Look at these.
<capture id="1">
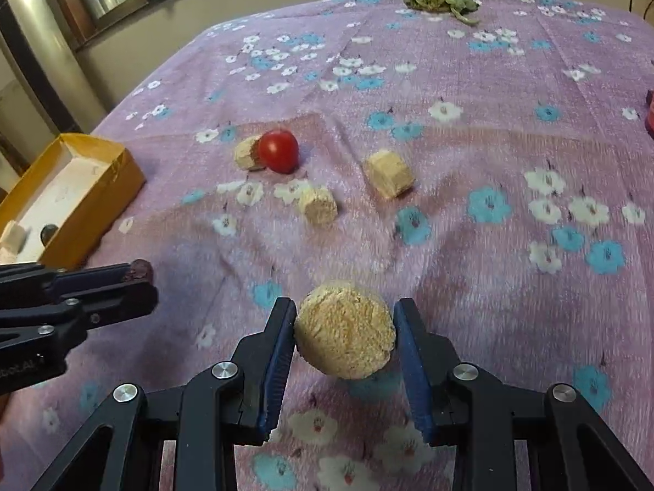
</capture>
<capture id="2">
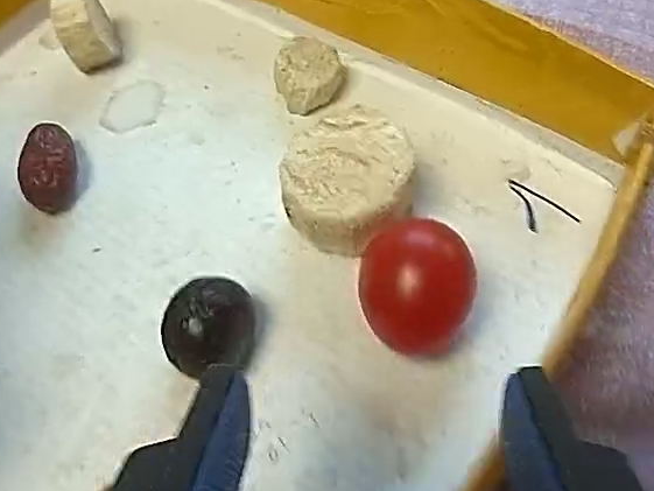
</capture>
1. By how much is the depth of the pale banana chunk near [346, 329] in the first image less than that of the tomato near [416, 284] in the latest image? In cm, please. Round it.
6 cm
